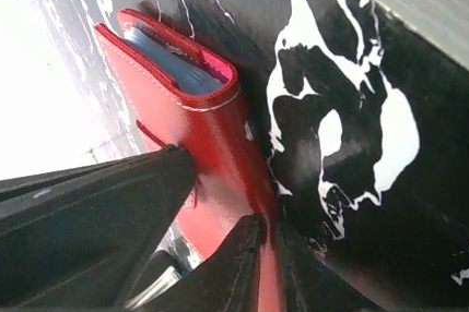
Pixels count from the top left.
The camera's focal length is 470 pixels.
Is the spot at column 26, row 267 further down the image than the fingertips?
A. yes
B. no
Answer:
A
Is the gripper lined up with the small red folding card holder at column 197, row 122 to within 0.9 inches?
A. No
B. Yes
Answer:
A
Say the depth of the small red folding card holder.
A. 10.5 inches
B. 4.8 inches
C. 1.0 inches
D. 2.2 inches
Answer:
B
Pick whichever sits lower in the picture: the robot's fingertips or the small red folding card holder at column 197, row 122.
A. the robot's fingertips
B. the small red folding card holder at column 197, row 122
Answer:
A
